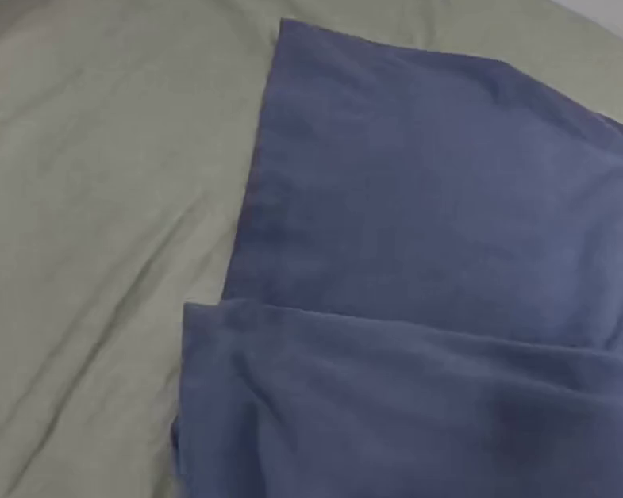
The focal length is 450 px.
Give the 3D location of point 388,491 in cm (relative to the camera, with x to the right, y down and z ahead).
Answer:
(2.8, 7.6, 13.2)

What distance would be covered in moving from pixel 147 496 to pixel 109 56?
299mm

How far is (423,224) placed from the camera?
21.5 centimetres

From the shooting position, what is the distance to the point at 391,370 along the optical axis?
157 mm

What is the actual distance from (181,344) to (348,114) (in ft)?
0.58

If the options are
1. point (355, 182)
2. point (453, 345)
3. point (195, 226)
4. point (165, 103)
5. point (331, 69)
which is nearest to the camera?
point (453, 345)

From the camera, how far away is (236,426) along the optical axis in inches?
5.24

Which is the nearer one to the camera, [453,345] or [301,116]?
[453,345]

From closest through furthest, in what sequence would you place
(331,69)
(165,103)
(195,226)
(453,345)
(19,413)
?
(19,413) < (453,345) < (195,226) < (165,103) < (331,69)

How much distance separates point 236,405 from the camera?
0.14 m

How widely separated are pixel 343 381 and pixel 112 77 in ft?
0.80

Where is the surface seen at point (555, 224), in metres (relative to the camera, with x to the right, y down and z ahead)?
(0.138, -0.021, 0.239)

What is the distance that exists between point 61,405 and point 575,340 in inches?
8.51

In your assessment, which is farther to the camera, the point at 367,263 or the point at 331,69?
the point at 331,69

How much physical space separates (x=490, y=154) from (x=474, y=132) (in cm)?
2.0

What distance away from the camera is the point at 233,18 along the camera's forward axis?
359mm

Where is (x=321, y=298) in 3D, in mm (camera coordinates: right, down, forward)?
(4, 19, 174)

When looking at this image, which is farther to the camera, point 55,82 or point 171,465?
point 55,82

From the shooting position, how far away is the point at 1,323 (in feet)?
0.46

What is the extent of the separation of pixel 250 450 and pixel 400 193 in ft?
0.48

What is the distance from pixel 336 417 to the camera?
144 millimetres

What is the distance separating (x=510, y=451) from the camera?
14.9 cm

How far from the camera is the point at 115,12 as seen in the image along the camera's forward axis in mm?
360
